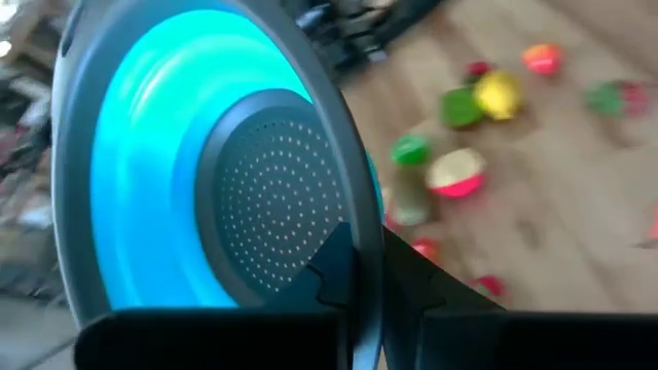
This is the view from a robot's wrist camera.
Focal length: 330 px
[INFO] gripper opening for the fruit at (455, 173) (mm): 63
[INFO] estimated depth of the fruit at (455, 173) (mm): 368
